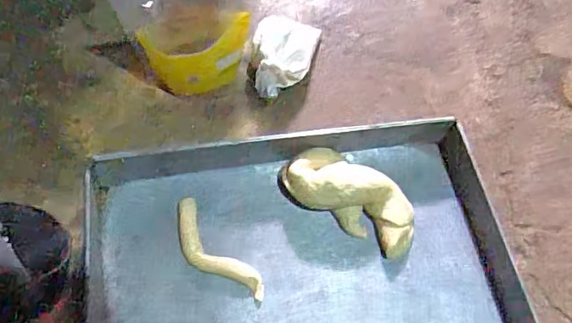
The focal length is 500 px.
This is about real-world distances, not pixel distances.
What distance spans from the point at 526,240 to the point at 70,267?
1.602ft

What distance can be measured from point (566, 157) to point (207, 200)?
426 millimetres

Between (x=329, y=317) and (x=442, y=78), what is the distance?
330 millimetres

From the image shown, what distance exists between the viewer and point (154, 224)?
0.531m

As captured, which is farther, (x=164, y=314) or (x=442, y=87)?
(x=442, y=87)

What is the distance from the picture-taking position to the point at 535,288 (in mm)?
525

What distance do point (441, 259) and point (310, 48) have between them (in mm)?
294

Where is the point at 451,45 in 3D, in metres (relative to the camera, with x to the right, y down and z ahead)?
(0.217, -0.153, 0.654)

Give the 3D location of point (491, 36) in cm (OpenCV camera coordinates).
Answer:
(27.3, -16.6, 65.8)

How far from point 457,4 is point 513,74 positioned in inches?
5.12

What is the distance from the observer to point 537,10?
2.231 ft

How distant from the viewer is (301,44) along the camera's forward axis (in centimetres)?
60.9

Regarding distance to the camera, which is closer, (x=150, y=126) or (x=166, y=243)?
(x=166, y=243)

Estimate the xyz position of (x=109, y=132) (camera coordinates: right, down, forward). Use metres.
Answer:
(-0.217, -0.036, 0.608)

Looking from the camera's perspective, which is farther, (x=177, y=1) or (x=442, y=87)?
(x=442, y=87)

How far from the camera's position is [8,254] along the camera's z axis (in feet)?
1.594

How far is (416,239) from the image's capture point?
54.8 cm

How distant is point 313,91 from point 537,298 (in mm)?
347

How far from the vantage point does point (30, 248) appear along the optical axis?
0.498 meters

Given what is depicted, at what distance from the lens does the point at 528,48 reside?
658mm

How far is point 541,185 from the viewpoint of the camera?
57.7 centimetres
